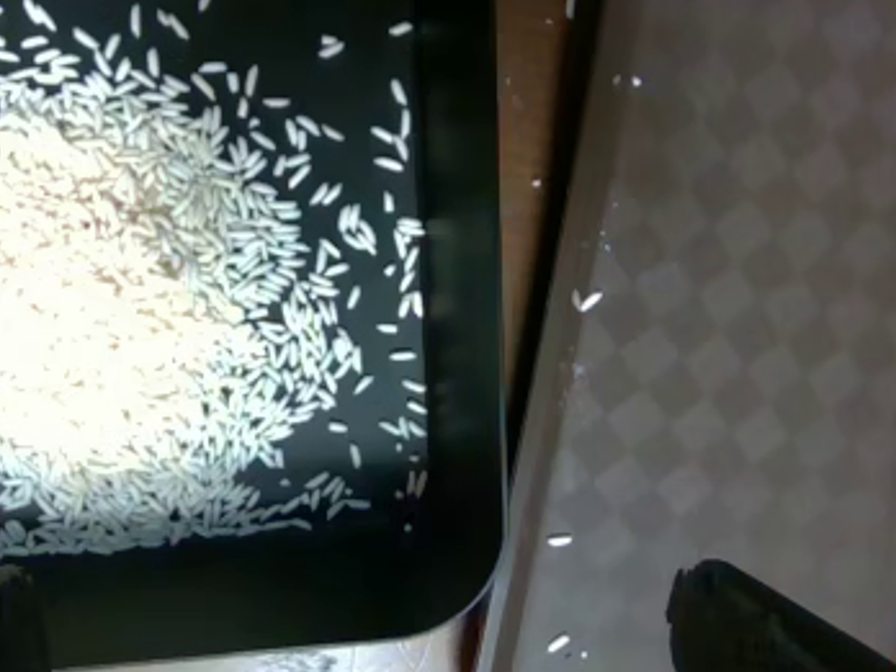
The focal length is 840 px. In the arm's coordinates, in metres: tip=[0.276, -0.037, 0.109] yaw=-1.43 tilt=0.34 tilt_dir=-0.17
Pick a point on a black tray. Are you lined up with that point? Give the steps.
Black tray: pixel (438, 158)
Where the gripper would land: (300, 384)
Offset right in the picture ≈ 0.033 m
Offset up in the picture ≈ 0.056 m
Picture right, in the arm's axes = (cos(yaw), sin(yaw)) = (cos(-1.43), sin(-1.43)) = (0.140, -0.990)
Picture up, in the arm's axes = (-sin(yaw), cos(yaw)) = (0.990, 0.140)
Move = offset right × picture right + offset up × picture up = 0.033 × (0.140, -0.990) + 0.056 × (0.990, 0.140) = (0.060, -0.025) m
New position = tip + move = (0.276, -0.037) + (0.060, -0.025) = (0.336, -0.062) m
Distance to move = √(0.060² + (-0.025)²) = 0.065 m
Lined up (within 0.02 m)? 0.065 ≥ 0.02, so no
